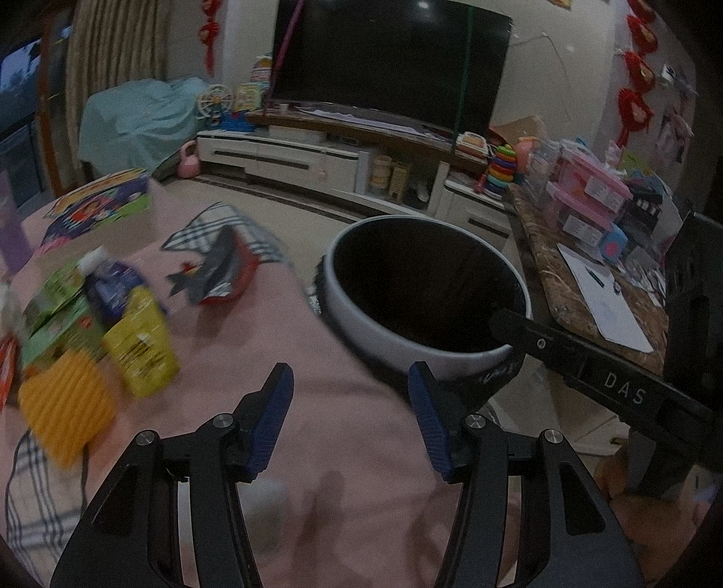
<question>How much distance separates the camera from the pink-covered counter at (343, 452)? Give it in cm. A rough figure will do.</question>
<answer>That's 15 cm.</answer>
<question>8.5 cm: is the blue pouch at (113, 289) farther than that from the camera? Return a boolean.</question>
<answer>True</answer>
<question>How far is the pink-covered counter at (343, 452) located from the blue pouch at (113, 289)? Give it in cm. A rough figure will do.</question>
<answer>About 21 cm apart.</answer>
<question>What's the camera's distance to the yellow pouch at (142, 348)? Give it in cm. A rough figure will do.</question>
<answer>Around 14 cm.</answer>
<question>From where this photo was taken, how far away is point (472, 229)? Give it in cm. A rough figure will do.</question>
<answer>About 111 cm.</answer>
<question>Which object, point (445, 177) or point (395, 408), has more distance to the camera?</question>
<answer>The more distant is point (445, 177).</answer>
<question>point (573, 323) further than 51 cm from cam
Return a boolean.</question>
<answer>False</answer>
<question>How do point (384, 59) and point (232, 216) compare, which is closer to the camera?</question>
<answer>Closer: point (232, 216)</answer>
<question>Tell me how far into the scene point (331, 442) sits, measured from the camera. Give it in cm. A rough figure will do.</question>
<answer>Maybe 16 cm.</answer>
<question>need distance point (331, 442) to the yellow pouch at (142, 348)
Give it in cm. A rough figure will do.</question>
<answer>That's roughly 13 cm.</answer>
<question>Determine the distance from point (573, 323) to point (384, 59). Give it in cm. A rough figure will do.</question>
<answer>About 133 cm.</answer>
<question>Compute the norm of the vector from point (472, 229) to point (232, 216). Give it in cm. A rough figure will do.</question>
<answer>Around 106 cm, point to point.</answer>
